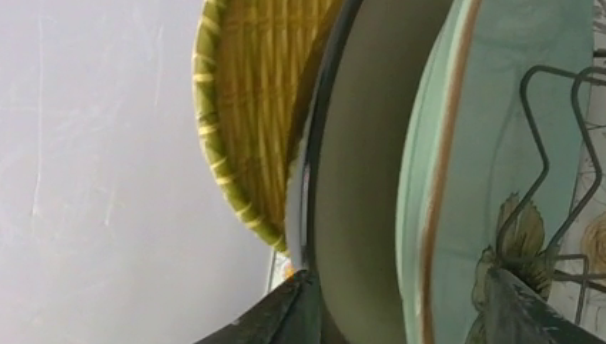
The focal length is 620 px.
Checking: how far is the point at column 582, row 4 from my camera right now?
Depth: 234 mm.
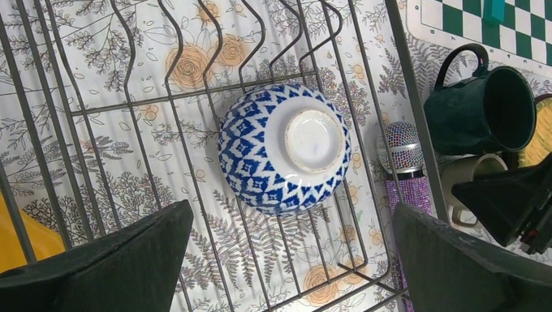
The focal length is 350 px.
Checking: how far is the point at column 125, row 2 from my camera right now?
Depth: 294 mm.
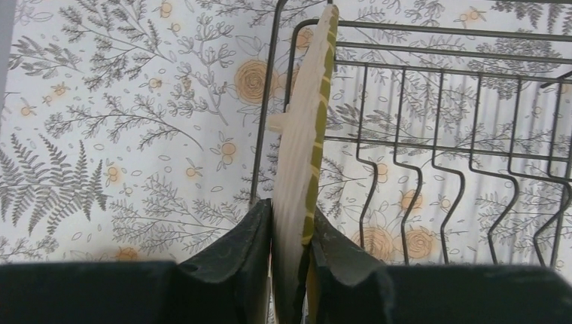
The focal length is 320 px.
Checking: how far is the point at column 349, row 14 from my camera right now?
Depth: 283 mm.
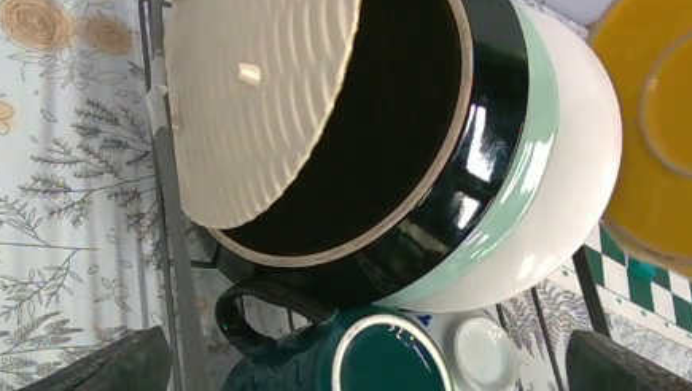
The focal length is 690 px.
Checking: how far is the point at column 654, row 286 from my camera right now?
Depth: 666 mm.
